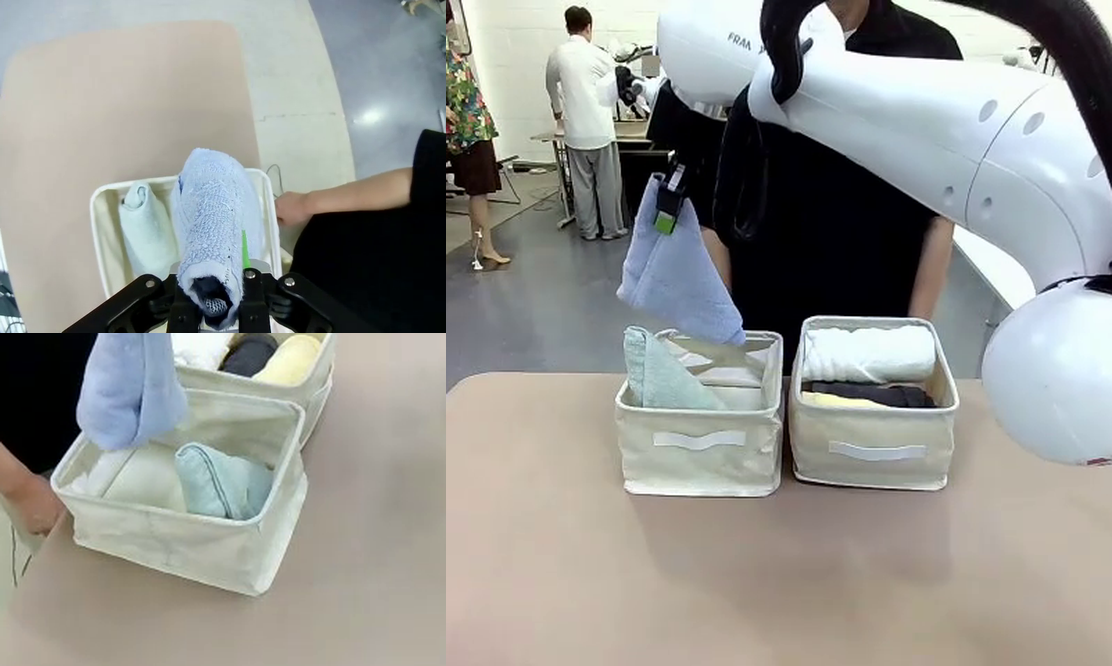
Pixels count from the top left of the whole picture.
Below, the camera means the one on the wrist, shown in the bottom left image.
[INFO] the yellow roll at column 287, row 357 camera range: 34.1 inches
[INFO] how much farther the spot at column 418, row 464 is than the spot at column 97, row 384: 12.4 inches
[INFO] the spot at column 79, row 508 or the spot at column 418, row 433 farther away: the spot at column 418, row 433
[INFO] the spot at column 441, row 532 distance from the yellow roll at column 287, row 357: 13.8 inches
